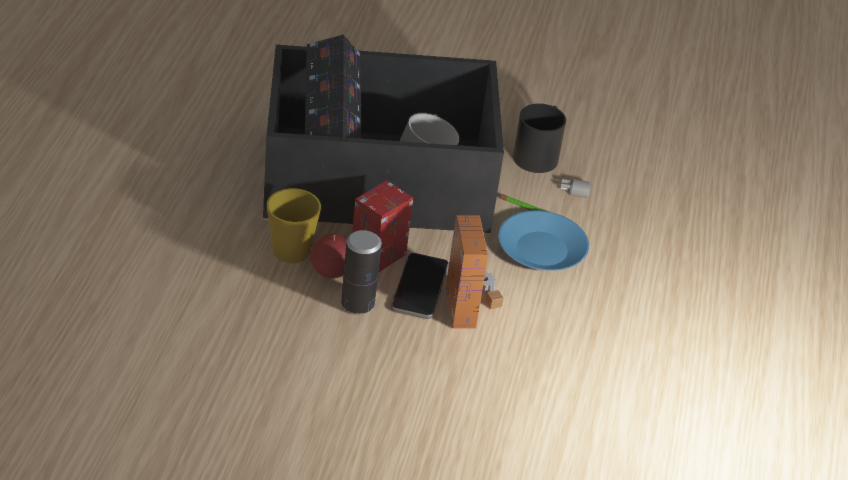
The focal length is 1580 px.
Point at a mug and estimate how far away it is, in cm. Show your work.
Pixel: (539, 138)
Edges: (533, 172), (545, 104)
Size in pixels = √((545 − 533)² + (172 − 104)²) = 69 px
Physical size ≈ 12.3 cm
Depth = focal length × physical size ÷ size in pixels = 1580 × 12.3 ÷ 69 = 281.7 cm
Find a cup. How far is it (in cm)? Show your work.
Pixel: (292, 223)
Edges: (294, 189), (294, 262)
Size in pixels = 262 − 189 = 73 px
Physical size ≈ 11.7 cm
Depth = focal length × physical size ÷ size in pixels = 1580 × 11.7 ÷ 73 = 253.2 cm
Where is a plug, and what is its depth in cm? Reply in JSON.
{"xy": [577, 187], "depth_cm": 272.0}
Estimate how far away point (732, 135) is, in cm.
291.9
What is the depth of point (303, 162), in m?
2.537
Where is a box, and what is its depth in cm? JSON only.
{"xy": [385, 220], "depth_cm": 246.9}
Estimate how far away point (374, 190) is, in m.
2.501
